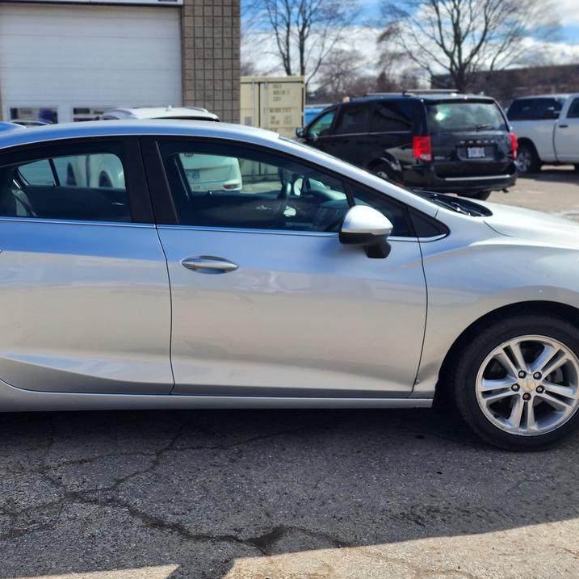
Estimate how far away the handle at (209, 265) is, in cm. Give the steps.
Edge pixels: (181, 264), (236, 264)
True size ~ 22.3 cm
Size in pixels = 236 - 181 = 55 px
Focal length ~ 690 px
Depth = focal length * true size / size in pixels = 690 * 22.3 / 55 = 279.8 cm
